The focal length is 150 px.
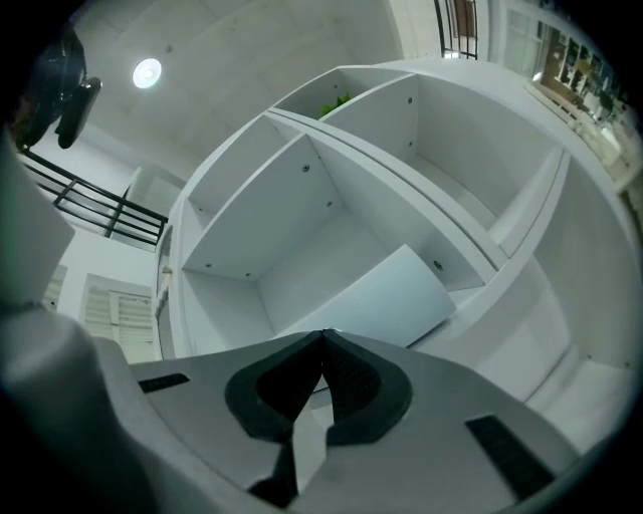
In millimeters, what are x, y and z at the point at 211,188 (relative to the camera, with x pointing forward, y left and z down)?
(426, 384, -235)

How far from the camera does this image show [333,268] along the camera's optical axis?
37.8 centimetres

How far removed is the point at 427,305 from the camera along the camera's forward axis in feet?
0.288

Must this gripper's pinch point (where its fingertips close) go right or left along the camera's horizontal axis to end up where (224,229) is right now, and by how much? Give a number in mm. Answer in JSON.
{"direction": "left", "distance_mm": 190}

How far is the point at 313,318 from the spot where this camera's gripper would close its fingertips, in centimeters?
1.1

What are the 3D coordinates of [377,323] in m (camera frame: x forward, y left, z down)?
(0.097, -0.037, 0.047)

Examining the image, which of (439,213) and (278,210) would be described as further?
(278,210)

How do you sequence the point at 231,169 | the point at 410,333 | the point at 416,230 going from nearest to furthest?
the point at 410,333
the point at 416,230
the point at 231,169

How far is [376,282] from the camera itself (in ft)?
0.340

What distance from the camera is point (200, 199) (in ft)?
1.408

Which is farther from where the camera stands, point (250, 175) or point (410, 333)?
point (250, 175)

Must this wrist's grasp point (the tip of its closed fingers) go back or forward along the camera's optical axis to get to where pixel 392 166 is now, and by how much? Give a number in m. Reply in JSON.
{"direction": "forward", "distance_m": 0.026}

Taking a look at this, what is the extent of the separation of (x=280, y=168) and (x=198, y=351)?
36.1 centimetres

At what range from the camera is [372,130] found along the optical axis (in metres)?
0.247

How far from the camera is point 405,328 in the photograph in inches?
3.54

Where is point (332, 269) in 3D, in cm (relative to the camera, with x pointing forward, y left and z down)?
(37.8, -2.1, 3.3)

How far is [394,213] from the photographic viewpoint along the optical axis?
16.4 cm

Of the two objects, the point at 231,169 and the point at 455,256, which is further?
the point at 231,169

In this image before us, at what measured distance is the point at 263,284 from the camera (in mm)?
455

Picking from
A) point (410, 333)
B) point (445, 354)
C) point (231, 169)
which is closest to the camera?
point (410, 333)

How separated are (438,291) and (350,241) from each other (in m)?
0.296

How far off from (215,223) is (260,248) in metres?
0.134

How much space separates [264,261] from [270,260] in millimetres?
18

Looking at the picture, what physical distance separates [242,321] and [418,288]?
1.267ft

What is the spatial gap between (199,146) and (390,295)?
3189 mm

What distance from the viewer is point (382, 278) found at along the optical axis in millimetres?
103

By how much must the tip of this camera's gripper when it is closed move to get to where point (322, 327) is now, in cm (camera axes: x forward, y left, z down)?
(0.4, -0.6, 0.2)
